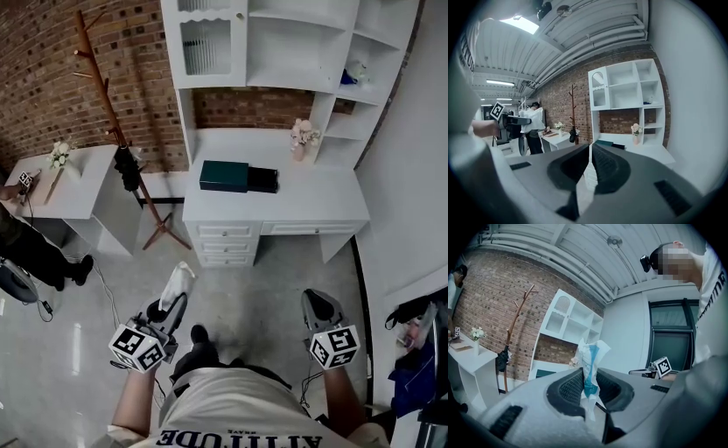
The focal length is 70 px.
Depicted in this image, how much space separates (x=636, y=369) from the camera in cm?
86.6

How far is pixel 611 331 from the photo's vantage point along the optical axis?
1.448 meters

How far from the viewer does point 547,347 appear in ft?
3.266

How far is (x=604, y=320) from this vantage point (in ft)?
5.622

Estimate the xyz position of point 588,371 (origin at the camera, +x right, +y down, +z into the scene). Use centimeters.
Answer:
(0.1, 5.3, 9.2)

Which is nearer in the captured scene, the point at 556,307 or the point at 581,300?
the point at 556,307

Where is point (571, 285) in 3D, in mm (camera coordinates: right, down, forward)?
(-351, -1072, 1186)

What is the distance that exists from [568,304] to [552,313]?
27.2 cm

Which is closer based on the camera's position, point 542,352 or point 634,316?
point 542,352

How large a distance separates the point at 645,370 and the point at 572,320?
0.967 meters

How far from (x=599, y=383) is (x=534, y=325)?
1.165 m

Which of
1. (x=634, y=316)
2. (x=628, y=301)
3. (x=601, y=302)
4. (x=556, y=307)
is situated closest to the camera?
(x=556, y=307)

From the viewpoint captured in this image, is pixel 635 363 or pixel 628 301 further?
pixel 628 301

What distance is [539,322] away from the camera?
2.974 ft

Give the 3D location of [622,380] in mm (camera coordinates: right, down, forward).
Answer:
(39, 50, 61)

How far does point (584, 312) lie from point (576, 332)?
40.6 cm

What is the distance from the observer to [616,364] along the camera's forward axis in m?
1.139

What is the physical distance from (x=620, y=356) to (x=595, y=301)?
1.459 m

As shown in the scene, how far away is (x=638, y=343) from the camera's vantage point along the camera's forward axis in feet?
3.173

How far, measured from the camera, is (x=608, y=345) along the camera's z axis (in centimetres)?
139.0

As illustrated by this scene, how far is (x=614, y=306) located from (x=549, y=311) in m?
1.558

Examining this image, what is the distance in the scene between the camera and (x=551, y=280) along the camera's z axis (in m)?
0.927

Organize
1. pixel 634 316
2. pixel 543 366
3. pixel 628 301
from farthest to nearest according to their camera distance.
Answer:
pixel 628 301
pixel 634 316
pixel 543 366
